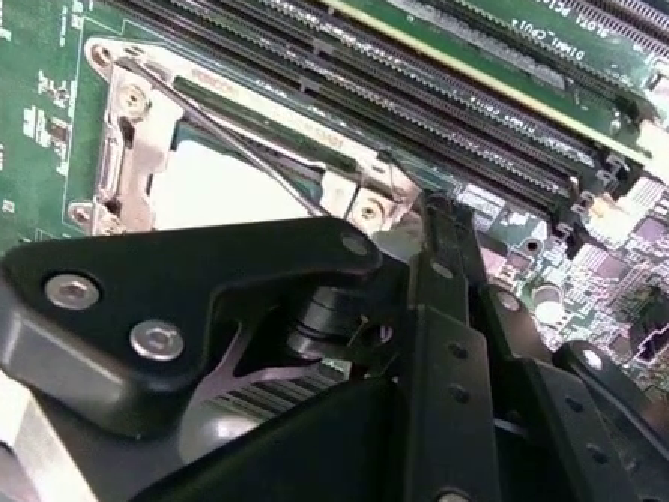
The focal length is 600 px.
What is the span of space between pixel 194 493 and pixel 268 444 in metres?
0.012

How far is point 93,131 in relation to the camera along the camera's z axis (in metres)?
0.178

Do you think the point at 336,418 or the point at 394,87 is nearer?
the point at 336,418

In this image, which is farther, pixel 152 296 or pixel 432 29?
pixel 432 29

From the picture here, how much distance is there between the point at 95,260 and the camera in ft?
0.276

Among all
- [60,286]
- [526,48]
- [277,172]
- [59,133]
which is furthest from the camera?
[59,133]

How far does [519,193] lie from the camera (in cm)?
14.8

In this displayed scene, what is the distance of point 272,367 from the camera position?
109mm

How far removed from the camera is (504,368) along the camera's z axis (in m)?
0.104

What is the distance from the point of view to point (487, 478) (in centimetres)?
7.0

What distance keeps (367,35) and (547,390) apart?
90 millimetres

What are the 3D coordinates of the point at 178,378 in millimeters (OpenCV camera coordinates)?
(-19, 15, 74)

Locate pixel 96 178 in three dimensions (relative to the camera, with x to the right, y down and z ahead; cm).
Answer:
(-6.9, -2.1, 18.1)

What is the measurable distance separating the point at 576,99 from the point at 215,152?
9.2 cm

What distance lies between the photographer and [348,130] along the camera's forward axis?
0.156 m

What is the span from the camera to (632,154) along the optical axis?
10.6 cm

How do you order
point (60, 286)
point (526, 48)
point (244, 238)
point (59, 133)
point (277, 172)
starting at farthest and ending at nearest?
point (59, 133) > point (277, 172) > point (526, 48) > point (244, 238) > point (60, 286)

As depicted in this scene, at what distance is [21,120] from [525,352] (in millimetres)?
158

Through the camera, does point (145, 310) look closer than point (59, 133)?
Yes

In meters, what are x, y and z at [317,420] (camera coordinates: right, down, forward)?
(-0.002, 0.022, 0.079)

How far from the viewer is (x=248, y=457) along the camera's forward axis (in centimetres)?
6.9

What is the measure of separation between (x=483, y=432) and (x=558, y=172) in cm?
8.6

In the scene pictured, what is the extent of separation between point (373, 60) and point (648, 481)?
107 millimetres
